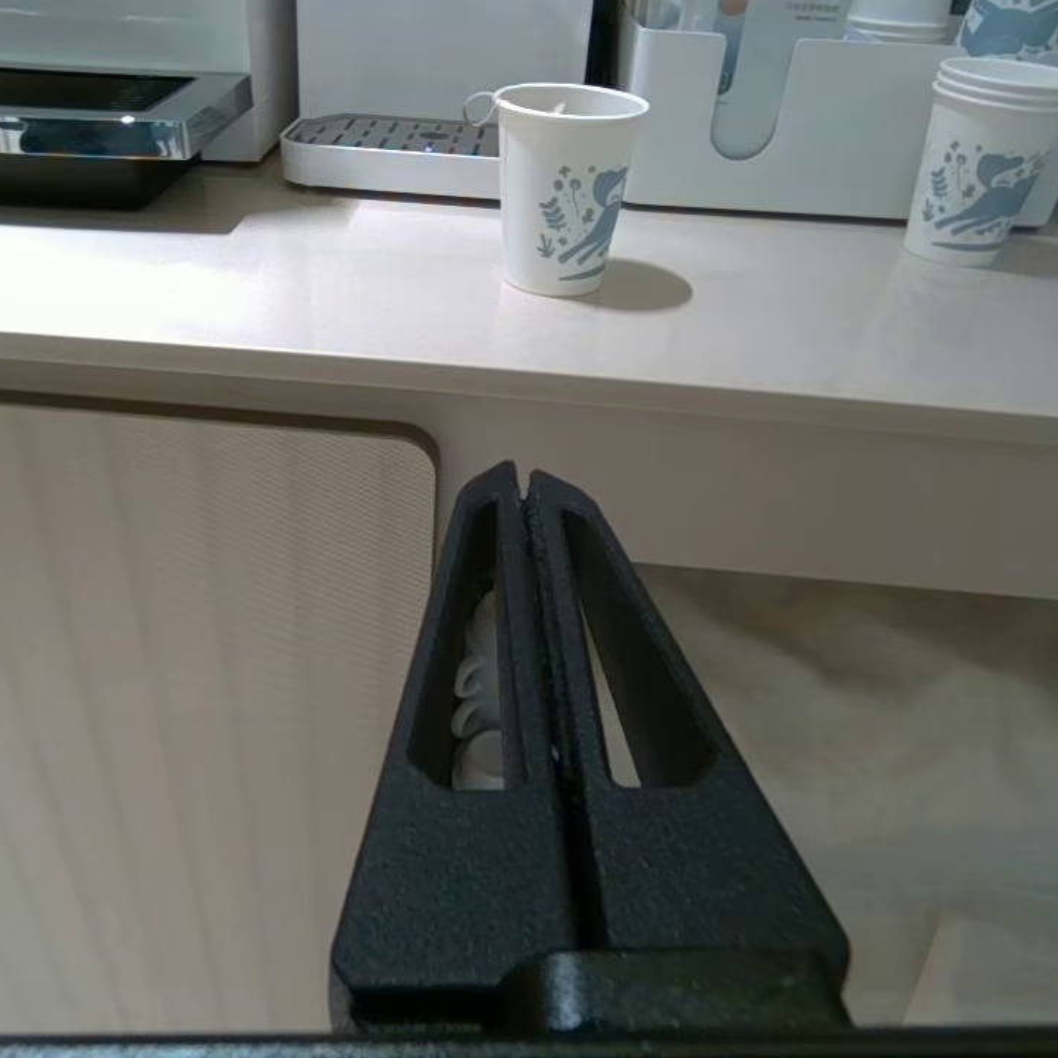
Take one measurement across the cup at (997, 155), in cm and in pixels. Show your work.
Real size ≈ 11.1 cm
Endpoints: (977, 266), (1016, 61)
Size in the image = √((1016 - 977)² + (266 - 61)²) = 209 px
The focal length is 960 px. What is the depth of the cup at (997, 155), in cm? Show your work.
Distance = focal length · real size / size in the image = 960 · 11.1 / 209 = 51.0 cm
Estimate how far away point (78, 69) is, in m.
0.605
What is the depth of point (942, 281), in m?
0.530
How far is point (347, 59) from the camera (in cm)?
63.3
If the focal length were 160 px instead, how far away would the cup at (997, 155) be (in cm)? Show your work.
Distance = focal length · real size / size in the image = 160 · 11.1 / 209 = 8.5 cm
